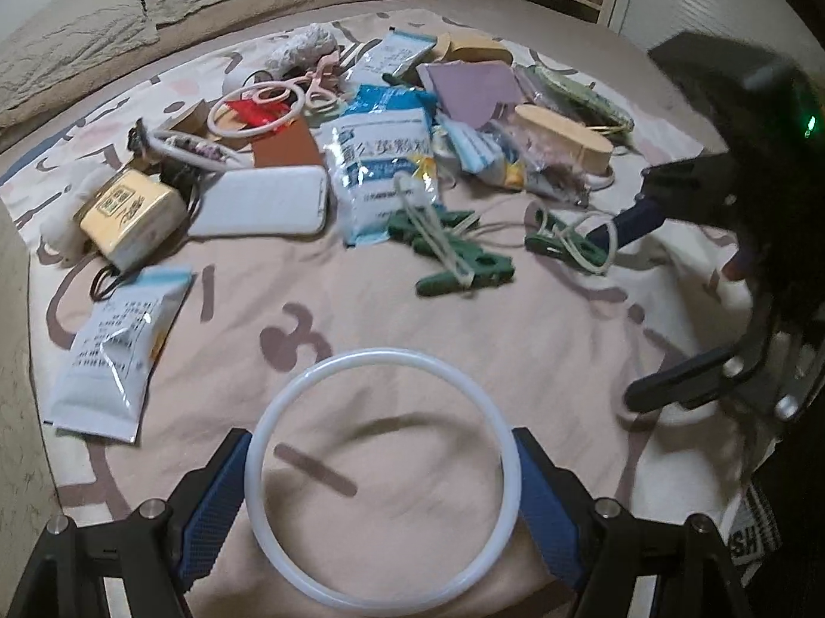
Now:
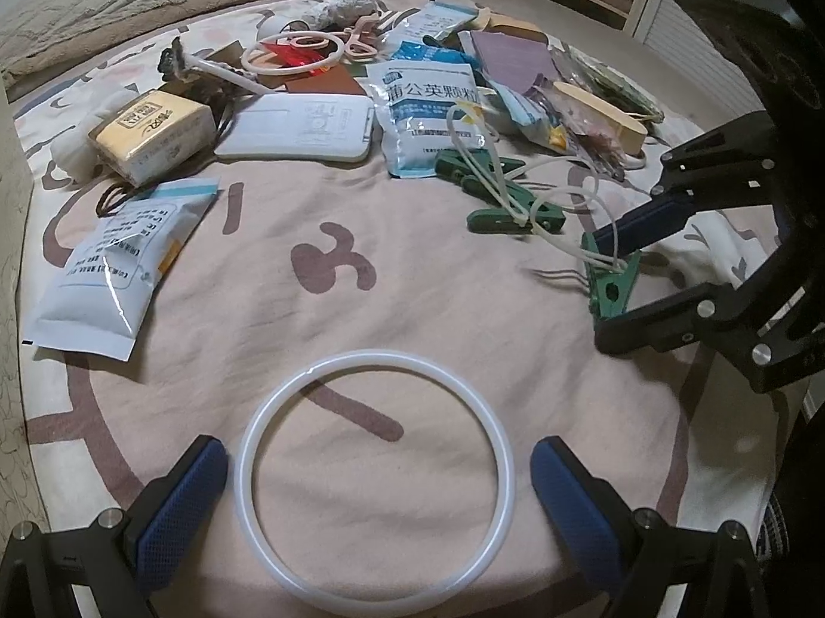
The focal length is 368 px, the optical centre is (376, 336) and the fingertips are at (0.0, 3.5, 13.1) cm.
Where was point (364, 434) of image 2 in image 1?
[326, 490]
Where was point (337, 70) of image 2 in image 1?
[298, 125]
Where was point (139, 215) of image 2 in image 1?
[127, 308]
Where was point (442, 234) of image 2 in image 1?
[392, 303]
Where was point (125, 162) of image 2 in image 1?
[109, 253]
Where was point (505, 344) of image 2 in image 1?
[447, 405]
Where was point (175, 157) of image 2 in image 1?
[153, 241]
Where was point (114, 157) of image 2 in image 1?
[99, 246]
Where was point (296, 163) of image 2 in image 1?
[261, 240]
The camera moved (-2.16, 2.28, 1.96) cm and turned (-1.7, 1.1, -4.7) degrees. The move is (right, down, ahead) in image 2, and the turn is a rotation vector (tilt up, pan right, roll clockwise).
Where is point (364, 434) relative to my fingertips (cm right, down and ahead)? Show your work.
Same point in image 1: (326, 490)
Lens distortion: too large to triangulate
Depth ≈ 10.4 cm
Right of the camera = (x − centre x) × depth ÷ focal length = (364 − 376) × 10.4 ÷ 368 = -0.3 cm
Down from the camera = (y − centre y) × depth ÷ focal length = (434 − 336) × 10.4 ÷ 368 = 2.8 cm
Offset = (right, down, depth) − fingertips = (-0.3, 2.8, 10.4) − (0.0, 3.5, 13.1) = (-0.3, -0.7, -2.7) cm
Between the fingers? maybe
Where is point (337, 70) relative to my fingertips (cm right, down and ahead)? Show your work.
Same point in image 1: (298, 125)
Lens distortion: too large to triangulate
Depth ≈ 20.9 cm
Right of the camera ≈ -2.7 cm
Down from the camera ≈ -18.8 cm
Offset = (right, down, depth) − fingertips = (-2.7, -18.8, 20.9) − (0.0, 3.5, 13.1) = (-2.7, -22.3, 7.8) cm
Between the fingers? no
